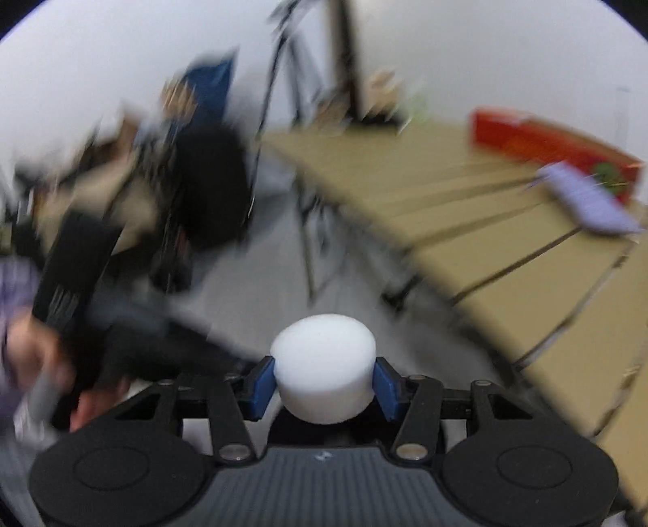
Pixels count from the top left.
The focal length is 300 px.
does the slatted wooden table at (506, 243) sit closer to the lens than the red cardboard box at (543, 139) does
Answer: yes
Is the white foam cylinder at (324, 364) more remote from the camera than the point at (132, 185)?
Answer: no
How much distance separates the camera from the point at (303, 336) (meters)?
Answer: roughly 0.138m
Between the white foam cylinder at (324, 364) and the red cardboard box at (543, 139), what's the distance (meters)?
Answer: roughly 0.486m
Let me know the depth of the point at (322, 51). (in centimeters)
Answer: roughly 117.0cm
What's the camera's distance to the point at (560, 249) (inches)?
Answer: roughly 8.0in
